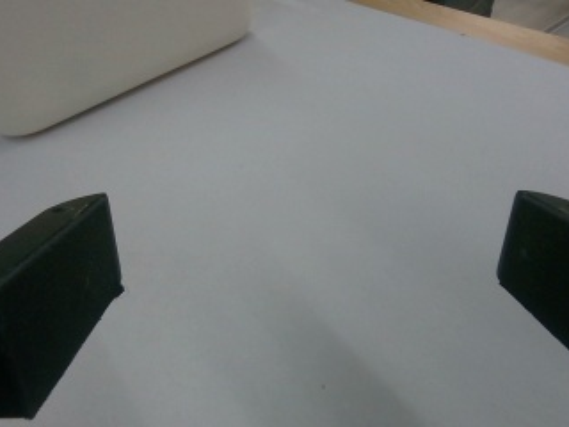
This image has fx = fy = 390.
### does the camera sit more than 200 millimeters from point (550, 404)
no

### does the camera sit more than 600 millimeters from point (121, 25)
no

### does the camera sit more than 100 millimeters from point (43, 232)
no

